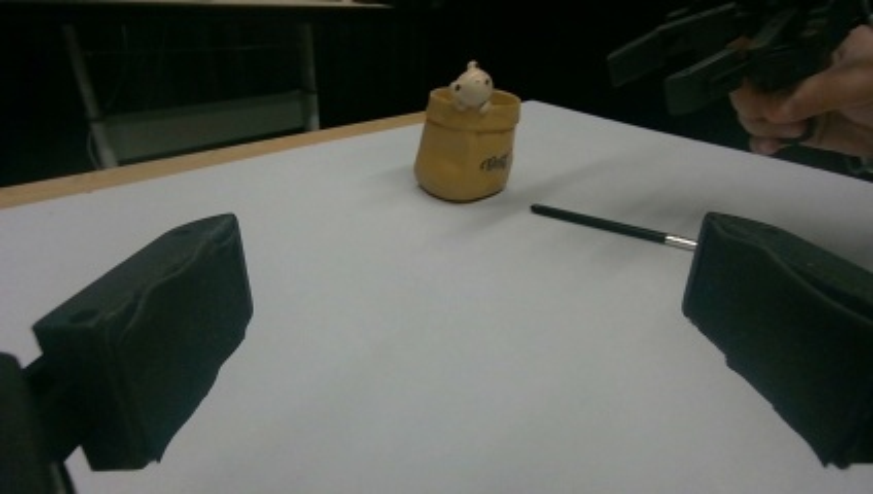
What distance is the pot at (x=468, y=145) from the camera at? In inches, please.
Approximately 13.6 in.
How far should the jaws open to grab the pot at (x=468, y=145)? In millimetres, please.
The pot at (x=468, y=145): about 74 mm.
